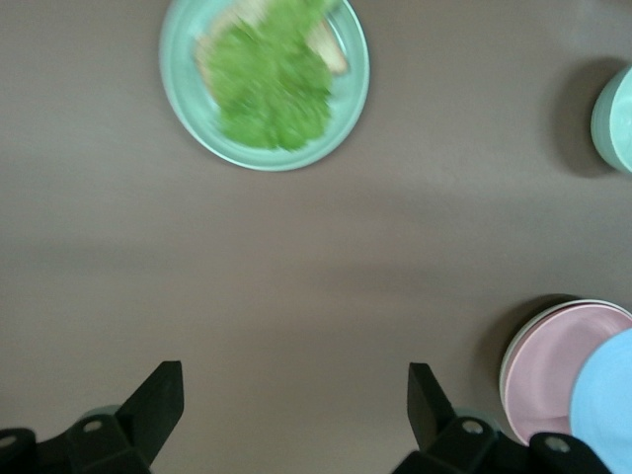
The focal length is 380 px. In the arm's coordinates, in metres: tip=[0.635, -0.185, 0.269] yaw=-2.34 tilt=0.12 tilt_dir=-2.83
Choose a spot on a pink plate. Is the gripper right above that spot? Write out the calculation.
Pink plate: pixel (547, 357)
Spot straight below the gripper: (284, 262)
Gap right in the image ≈ 0.319 m
Gap up in the image ≈ -0.131 m
Image right, in the arm's axes = (cos(yaw), sin(yaw)) = (cos(-2.34), sin(-2.34)) = (-0.696, -0.718)
Image up, in the arm's axes = (-sin(yaw), cos(yaw)) = (0.718, -0.696)
Move = gap right × image right + gap up × image up = 0.319 × (-0.696, -0.718) + (-0.131) × (0.718, -0.696) = (-0.316, -0.138) m
New position = tip + move = (0.635, -0.185) + (-0.316, -0.138) = (0.319, -0.323) m
Length of the move = √((-0.316)² + (-0.138)²) = 0.345 m
Lined up (within 0.02 m)? 0.345 ≥ 0.02, so no
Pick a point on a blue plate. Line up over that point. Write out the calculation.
Blue plate: pixel (188, 20)
Spot straight below the gripper: (284, 262)
Gap right in the image ≈ -0.084 m
Gap up in the image ≈ 0.245 m
Image right, in the arm's axes = (cos(yaw), sin(yaw)) = (cos(-2.34), sin(-2.34)) = (-0.696, -0.718)
Image up, in the arm's axes = (-sin(yaw), cos(yaw)) = (0.718, -0.696)
Move = gap right × image right + gap up × image up = -0.084 × (-0.696, -0.718) + 0.245 × (0.718, -0.696) = (0.234, -0.110) m
New position = tip + move = (0.635, -0.185) + (0.234, -0.110) = (0.869, -0.295) m
Length of the move = √(0.234² + (-0.110)²) = 0.259 m
Already lined up (within 0.02 m)? 0.259 ≥ 0.02, so no
